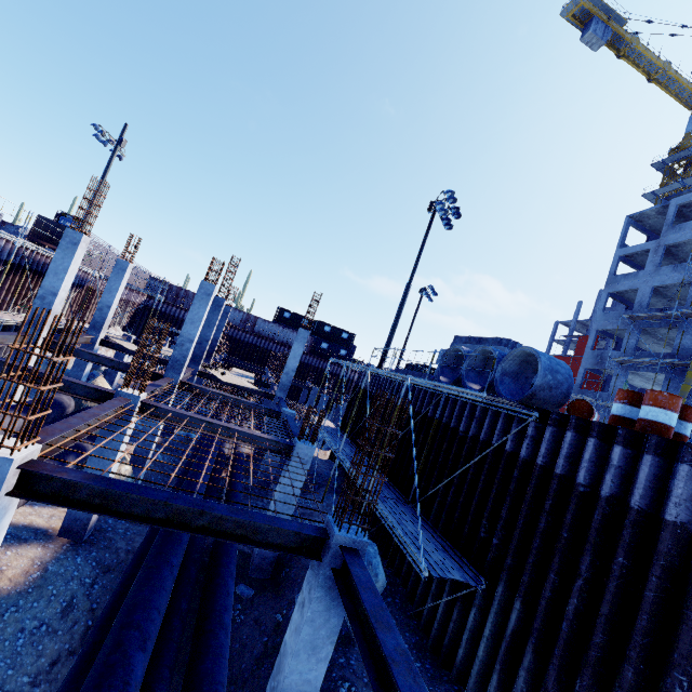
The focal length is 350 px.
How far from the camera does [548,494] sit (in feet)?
23.5

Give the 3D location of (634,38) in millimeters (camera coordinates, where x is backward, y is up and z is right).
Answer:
(-40438, 35951, 33677)

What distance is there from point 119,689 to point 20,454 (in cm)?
316

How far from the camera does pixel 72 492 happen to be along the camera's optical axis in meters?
4.74

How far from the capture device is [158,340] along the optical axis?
970 centimetres

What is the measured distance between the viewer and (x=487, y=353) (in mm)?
12055

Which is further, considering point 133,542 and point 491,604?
point 133,542

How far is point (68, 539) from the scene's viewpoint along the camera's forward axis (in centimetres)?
880

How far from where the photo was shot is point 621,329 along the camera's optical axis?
32312 millimetres

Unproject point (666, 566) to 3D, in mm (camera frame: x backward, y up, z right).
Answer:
(-5113, -3252, 4738)

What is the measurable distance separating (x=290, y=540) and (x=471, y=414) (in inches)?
272

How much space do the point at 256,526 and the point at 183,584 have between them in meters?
3.42

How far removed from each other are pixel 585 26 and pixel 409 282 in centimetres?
4509

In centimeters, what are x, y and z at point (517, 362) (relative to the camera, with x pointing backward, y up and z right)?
(-1065, -52, 527)

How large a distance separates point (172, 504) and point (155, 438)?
1020 centimetres

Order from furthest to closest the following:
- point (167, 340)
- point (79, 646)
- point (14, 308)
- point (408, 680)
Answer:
point (167, 340), point (14, 308), point (79, 646), point (408, 680)

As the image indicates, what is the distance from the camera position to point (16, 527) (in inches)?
333

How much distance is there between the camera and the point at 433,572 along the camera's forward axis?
741 centimetres

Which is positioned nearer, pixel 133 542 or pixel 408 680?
pixel 408 680

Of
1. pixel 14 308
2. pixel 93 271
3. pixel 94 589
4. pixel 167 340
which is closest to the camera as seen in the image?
pixel 94 589

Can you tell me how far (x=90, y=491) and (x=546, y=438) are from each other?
8.50m

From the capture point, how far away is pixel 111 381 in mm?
22172

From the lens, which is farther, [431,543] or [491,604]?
[431,543]
